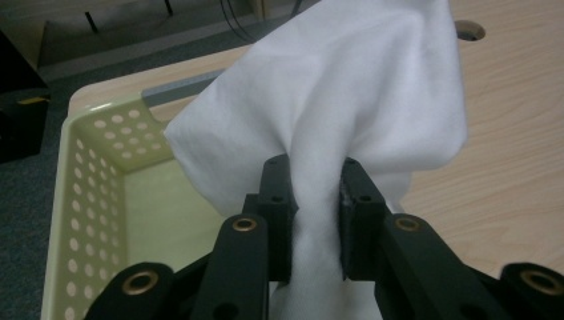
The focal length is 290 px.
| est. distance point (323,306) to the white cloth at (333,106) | 2.4 inches |
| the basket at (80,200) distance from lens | 8.7 inches |
